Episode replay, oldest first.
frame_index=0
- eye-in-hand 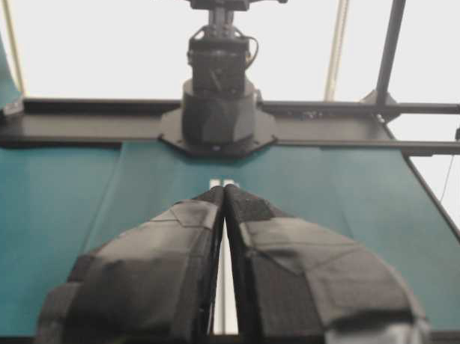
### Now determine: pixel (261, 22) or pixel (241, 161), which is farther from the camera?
pixel (261, 22)

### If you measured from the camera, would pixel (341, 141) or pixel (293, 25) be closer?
pixel (341, 141)

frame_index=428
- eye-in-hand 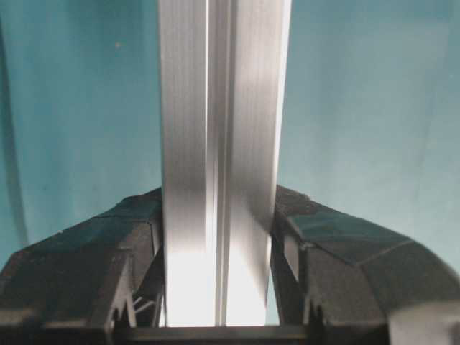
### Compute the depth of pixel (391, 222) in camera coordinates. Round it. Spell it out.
forty-one centimetres

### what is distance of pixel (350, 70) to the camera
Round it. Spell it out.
thirty-seven centimetres

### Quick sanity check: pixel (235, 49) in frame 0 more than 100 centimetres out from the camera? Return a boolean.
false

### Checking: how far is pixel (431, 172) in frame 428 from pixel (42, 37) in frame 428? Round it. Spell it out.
thirty-four centimetres

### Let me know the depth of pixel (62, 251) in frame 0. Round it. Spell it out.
fifty-seven centimetres

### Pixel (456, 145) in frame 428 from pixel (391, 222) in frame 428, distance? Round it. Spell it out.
nine centimetres

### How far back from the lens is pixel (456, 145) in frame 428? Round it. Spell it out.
thirty-eight centimetres

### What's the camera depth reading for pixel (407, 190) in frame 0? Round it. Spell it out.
seventy centimetres

